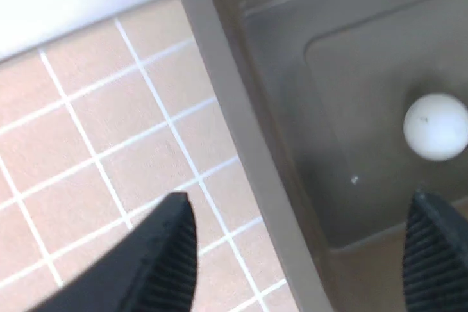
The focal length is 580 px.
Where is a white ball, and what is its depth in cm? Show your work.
Position in the image: (438, 117)
Endpoints: (437, 93), (437, 161)
Span in pixels = 161 - 93 = 68 px
Real span ≈ 4.1 cm
Distance from the camera = focal length · real span / span in pixels = 580 · 4.1 / 68 = 35.0 cm
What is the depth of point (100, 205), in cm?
33.7
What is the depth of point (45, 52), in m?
0.349
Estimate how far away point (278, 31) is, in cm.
36.5
